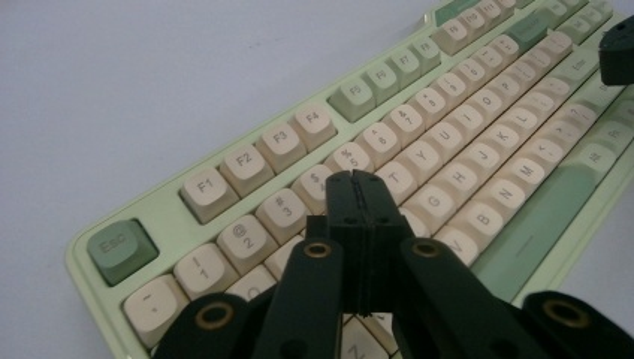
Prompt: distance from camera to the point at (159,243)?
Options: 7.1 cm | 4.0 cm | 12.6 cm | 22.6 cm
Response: 12.6 cm

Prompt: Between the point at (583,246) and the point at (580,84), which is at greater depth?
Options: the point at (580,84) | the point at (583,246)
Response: the point at (580,84)

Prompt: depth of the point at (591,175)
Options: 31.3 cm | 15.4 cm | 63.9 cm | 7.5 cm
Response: 15.4 cm

